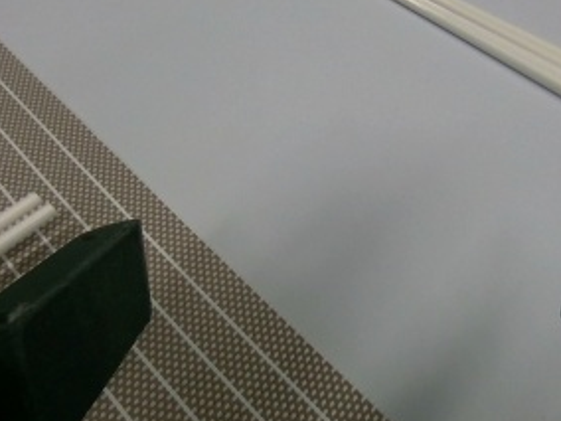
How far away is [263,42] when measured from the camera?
0.669 feet

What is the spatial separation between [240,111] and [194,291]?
7.9cm

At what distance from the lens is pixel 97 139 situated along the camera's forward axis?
0.583 feet

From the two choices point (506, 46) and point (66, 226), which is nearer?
point (66, 226)

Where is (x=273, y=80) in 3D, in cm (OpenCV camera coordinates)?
(-0.3, -5.8, 19.1)

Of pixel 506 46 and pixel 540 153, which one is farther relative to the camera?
pixel 506 46

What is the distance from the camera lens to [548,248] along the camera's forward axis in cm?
14.6

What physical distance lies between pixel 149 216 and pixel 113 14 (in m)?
0.121

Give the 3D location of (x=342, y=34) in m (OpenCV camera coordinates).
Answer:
(0.030, -0.085, 0.205)

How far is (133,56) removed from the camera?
0.202 meters

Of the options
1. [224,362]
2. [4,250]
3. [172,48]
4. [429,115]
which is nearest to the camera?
[224,362]

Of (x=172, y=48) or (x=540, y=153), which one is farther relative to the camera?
(x=172, y=48)

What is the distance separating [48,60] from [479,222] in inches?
7.83

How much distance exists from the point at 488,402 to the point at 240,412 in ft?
0.241

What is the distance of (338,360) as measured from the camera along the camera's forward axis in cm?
13.1

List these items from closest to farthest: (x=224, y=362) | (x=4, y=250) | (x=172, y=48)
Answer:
(x=224, y=362) < (x=4, y=250) < (x=172, y=48)

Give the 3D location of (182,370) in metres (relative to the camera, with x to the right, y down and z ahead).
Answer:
(-0.029, 0.048, 0.131)

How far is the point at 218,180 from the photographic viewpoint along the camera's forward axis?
6.53 inches

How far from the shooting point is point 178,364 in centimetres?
13.2

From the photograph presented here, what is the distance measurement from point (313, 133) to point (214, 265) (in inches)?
2.67

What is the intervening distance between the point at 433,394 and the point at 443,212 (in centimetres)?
6.4

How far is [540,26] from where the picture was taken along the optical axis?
0.664 ft

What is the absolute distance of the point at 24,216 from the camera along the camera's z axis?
0.161m
